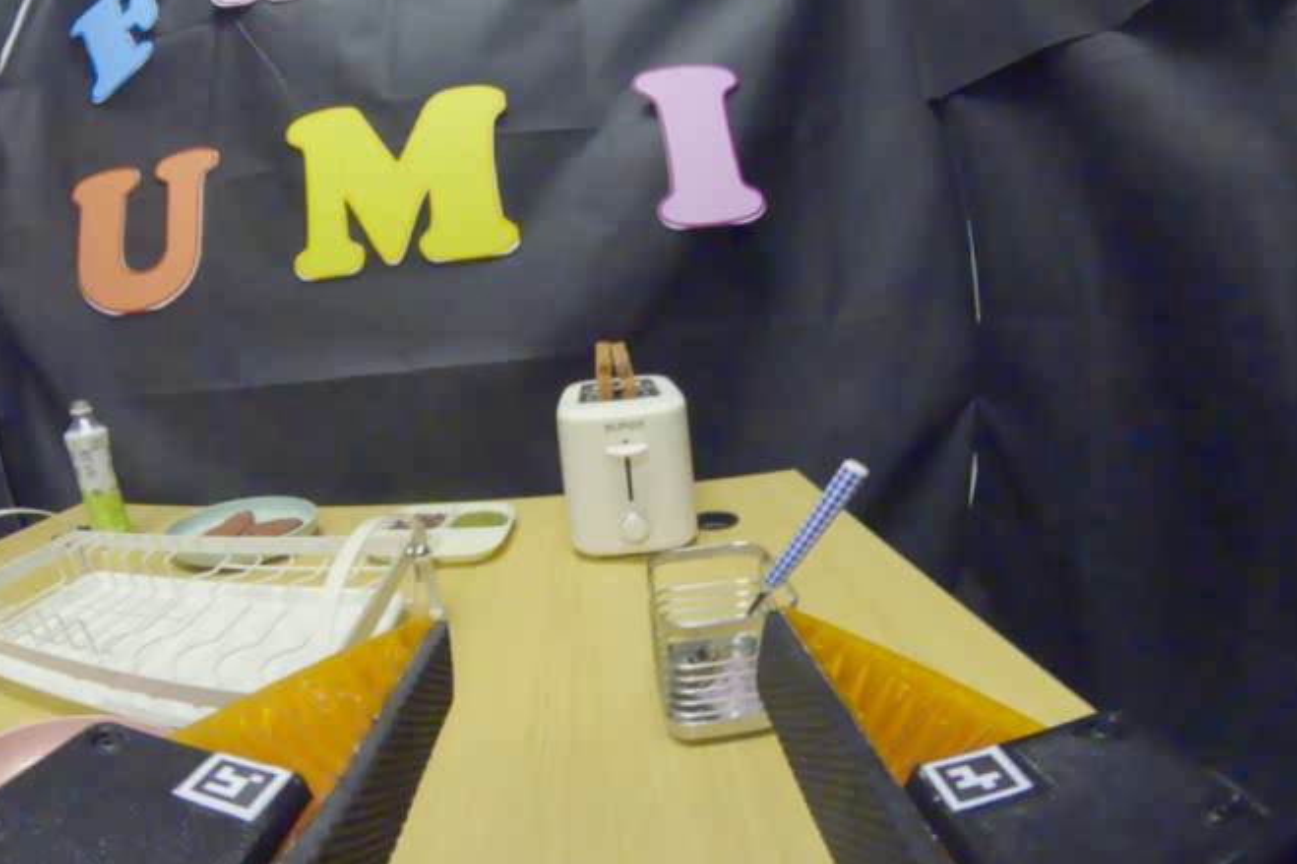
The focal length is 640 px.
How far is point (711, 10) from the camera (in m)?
0.898
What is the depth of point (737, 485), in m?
0.801
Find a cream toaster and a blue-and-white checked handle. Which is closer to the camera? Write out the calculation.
Cream toaster: pixel (626, 433), depth ≈ 57.0 cm
Blue-and-white checked handle: pixel (853, 473), depth ≈ 29.9 cm
Depths: 29.9 < 57.0
Closer: blue-and-white checked handle
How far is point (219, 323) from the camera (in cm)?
87.0
